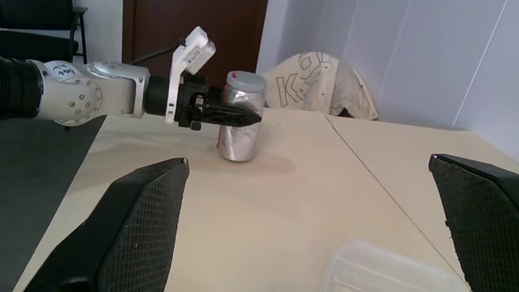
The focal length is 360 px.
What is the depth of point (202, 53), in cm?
41.3
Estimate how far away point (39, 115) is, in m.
0.37
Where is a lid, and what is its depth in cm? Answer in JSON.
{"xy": [247, 81], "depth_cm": 46.3}
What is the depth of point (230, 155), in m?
0.49
